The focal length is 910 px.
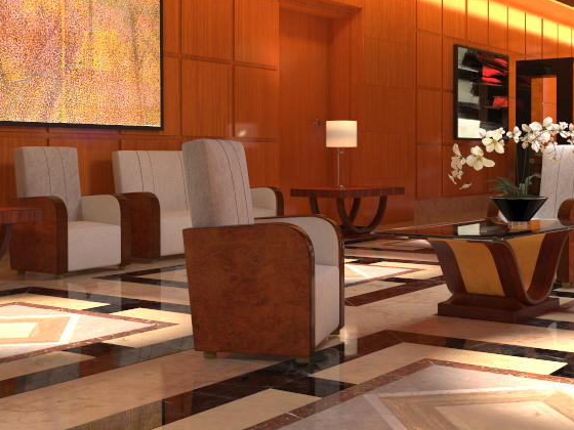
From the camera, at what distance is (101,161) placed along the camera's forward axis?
807cm

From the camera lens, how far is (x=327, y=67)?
1152 cm

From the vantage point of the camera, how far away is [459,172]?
5346 mm

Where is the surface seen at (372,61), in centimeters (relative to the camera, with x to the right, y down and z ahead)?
(108, -194, 1141)

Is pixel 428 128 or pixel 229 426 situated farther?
pixel 428 128

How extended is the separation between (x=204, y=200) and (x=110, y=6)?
4520mm

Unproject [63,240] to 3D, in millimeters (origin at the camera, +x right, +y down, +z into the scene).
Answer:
(-1607, 177, 6610)

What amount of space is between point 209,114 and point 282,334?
560 cm

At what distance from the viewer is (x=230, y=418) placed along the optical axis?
3113 mm

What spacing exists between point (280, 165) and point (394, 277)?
441cm

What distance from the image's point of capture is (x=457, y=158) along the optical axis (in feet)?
17.6

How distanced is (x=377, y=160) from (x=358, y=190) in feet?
7.01

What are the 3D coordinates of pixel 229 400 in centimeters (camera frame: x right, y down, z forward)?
(-21, 67, 333)

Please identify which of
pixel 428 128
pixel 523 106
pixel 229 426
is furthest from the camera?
pixel 523 106

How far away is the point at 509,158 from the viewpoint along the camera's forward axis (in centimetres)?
1542

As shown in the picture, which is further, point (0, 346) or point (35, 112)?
point (35, 112)

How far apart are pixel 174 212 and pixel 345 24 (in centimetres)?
447

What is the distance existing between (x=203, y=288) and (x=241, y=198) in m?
0.54

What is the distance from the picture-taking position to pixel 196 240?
394cm

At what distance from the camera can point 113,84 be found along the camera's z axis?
8.07 m

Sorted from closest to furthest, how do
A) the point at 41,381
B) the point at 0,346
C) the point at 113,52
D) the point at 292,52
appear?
the point at 41,381, the point at 0,346, the point at 113,52, the point at 292,52

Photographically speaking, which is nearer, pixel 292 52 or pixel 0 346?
pixel 0 346

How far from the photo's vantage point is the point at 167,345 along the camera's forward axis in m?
4.31
